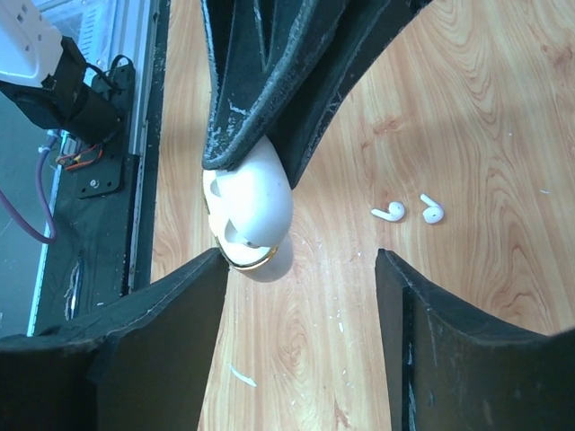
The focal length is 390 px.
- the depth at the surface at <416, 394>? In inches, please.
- 3 inches
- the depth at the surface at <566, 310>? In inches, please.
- 12 inches
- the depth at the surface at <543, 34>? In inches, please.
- 15 inches
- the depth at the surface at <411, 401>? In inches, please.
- 3 inches
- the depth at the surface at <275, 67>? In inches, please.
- 5 inches
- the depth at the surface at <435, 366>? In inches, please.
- 3 inches
